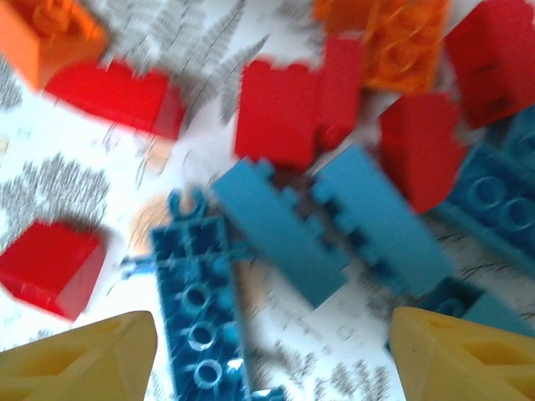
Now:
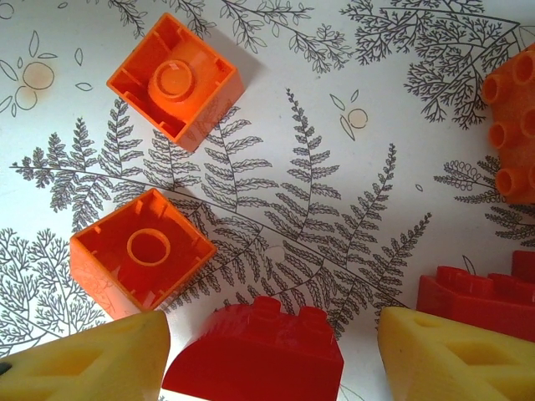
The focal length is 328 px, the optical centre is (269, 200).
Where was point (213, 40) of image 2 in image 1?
out of view
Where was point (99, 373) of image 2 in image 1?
on the gripper
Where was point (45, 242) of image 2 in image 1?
out of view
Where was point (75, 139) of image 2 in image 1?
out of view
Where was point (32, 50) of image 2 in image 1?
out of view
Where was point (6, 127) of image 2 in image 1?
out of view
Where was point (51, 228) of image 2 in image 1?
out of view
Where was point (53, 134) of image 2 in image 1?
out of view
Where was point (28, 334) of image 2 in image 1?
out of view
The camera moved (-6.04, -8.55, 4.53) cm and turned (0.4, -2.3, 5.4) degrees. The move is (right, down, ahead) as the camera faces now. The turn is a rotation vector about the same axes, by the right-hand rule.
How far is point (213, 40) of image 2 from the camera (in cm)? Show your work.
In image 1: out of view, so can't triangulate
Estimated depth ~ 12.5 cm
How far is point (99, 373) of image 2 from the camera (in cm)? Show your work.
In image 1: it moves with the camera, so can't triangulate
Estimated depth ~ 6.0 cm
